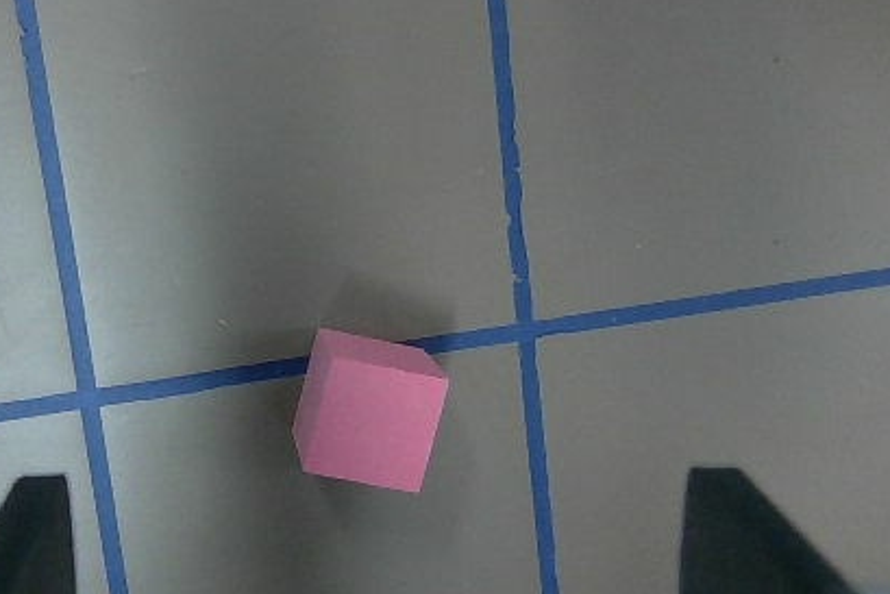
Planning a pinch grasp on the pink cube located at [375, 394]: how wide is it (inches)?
Somewhere near 2.7in.

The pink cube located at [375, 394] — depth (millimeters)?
It's 485mm away.

